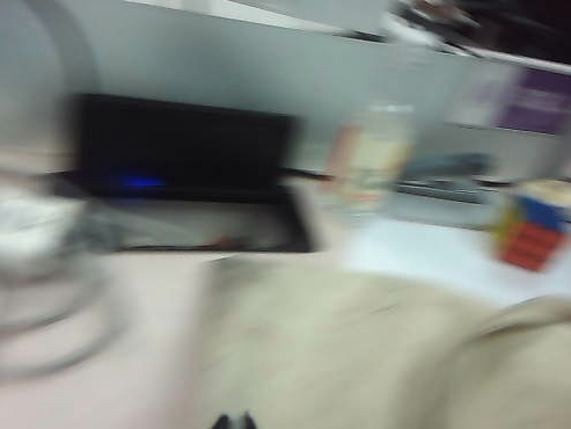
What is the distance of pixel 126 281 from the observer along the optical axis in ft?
1.440

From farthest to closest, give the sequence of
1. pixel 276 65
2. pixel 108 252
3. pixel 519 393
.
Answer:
pixel 276 65
pixel 108 252
pixel 519 393

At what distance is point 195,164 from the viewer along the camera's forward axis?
1.865ft

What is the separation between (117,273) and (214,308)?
8.8 cm

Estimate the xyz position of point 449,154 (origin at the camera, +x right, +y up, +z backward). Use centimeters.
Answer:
(21.0, 7.6, -67.3)

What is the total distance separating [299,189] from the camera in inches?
24.45

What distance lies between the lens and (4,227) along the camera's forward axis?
1.305 feet

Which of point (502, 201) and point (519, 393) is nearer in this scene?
point (519, 393)

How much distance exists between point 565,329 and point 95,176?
445 millimetres

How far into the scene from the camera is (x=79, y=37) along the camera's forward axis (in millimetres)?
512

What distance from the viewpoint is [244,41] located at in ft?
1.805

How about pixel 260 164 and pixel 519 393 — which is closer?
pixel 519 393

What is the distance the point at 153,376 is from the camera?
0.373 m

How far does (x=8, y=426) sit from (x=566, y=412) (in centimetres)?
33.9

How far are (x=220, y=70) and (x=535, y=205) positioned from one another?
0.380 meters

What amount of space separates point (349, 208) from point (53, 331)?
0.319 m

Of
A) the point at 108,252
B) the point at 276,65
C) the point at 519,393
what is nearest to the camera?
the point at 519,393

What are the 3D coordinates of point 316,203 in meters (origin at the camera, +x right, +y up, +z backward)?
(0.036, 0.013, -0.605)

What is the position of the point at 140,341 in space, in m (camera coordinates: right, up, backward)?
(-0.108, -0.095, -0.394)

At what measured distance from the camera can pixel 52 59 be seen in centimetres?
51.9

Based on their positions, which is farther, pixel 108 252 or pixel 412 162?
pixel 412 162

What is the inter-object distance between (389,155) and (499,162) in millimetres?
267

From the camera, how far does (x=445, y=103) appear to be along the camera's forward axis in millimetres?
650
